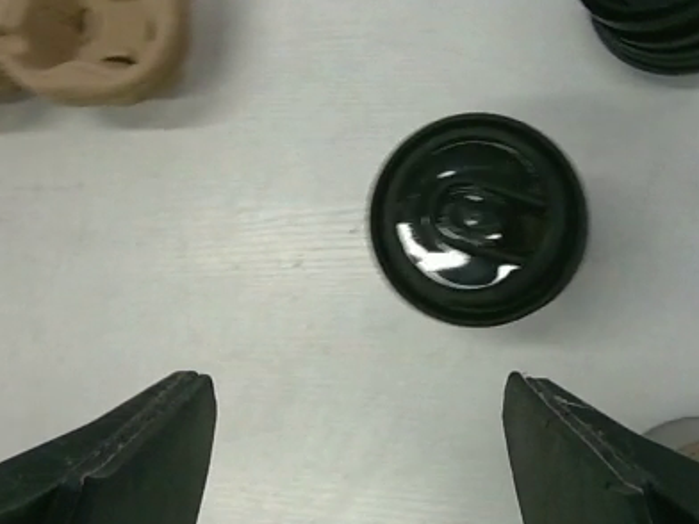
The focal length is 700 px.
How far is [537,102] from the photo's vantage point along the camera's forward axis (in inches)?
15.02

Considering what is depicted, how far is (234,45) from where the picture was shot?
0.423 m

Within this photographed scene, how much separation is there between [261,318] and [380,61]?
0.163 meters

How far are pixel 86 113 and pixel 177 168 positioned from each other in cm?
7.3

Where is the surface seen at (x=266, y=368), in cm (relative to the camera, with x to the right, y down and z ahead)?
(-4.7, 6.1, 40.3)

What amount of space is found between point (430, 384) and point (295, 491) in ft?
0.321

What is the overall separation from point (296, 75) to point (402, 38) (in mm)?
65

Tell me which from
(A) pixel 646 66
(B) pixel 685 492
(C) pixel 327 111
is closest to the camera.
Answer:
(B) pixel 685 492

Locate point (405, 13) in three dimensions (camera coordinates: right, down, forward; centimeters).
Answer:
(3.2, -14.3, 40.1)

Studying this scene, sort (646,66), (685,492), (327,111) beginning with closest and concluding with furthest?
(685,492)
(646,66)
(327,111)

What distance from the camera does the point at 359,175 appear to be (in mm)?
400

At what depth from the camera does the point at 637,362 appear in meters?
0.361

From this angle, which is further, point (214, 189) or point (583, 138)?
point (214, 189)

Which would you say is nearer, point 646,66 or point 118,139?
point 646,66

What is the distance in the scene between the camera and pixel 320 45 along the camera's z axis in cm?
41.1

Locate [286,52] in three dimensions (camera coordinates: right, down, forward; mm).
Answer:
(-37, -124, 415)

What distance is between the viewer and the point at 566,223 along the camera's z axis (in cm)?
27.0

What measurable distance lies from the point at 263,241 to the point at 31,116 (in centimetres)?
17.8

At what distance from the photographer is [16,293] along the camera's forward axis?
441 millimetres

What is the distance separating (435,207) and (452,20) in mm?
161

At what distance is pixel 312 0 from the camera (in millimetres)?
414

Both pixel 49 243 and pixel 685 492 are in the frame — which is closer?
pixel 685 492

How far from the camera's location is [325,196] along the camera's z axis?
403mm
